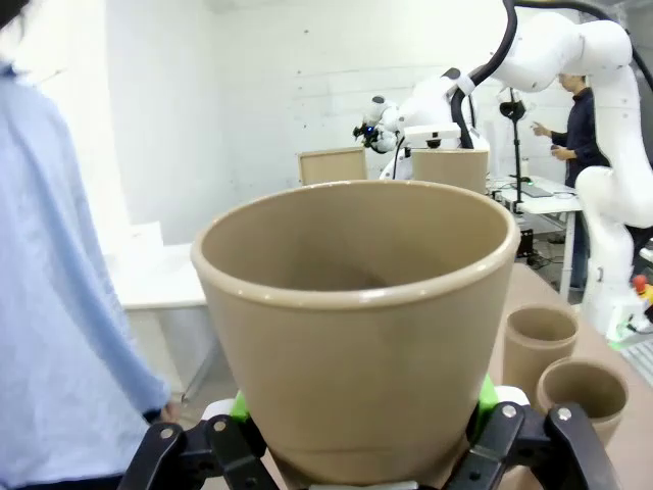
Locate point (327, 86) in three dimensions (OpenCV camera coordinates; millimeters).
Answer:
(-7, -1483, 3086)

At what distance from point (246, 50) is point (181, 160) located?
1.420m

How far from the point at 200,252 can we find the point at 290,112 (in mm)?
3332

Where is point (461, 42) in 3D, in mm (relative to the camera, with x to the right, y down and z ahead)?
(1237, -1941, 2890)

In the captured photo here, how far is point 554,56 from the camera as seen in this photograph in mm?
524

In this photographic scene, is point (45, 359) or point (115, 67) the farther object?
point (115, 67)

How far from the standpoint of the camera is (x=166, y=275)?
1.187 meters

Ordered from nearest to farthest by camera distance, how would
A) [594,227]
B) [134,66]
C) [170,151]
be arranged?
[594,227] < [134,66] < [170,151]

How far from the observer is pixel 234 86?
118.76 inches

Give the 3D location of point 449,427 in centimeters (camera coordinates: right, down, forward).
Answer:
(3.0, 4.2, 8.0)

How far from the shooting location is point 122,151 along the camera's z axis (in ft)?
5.098

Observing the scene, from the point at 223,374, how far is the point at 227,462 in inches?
88.63

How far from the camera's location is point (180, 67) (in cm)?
216.6

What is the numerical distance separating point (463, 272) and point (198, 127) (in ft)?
9.063

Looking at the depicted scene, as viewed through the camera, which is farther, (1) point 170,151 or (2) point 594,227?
(1) point 170,151

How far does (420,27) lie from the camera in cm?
284.7

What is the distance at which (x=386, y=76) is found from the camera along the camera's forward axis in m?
3.054

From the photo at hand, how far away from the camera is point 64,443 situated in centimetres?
30.6

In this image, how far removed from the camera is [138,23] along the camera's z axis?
157.6 cm

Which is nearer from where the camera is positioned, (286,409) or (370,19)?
(286,409)

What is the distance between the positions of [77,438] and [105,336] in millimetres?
155

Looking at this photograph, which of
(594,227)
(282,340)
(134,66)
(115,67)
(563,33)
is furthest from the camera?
(134,66)

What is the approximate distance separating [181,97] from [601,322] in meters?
2.523
